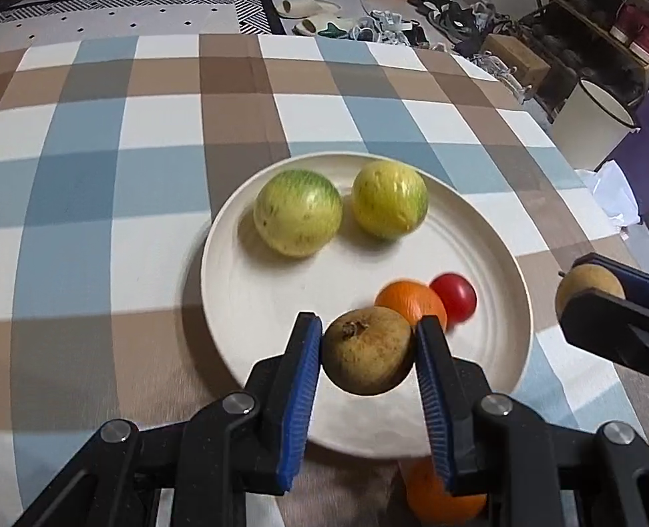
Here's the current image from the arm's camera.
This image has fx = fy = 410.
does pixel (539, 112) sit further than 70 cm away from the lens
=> yes
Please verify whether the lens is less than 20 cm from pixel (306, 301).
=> no
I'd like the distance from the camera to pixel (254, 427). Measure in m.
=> 0.080 m
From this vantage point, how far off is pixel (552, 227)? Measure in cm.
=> 37.0 cm
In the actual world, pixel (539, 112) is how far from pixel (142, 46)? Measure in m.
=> 1.674 m
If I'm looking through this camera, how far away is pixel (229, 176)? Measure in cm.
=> 30.8 cm
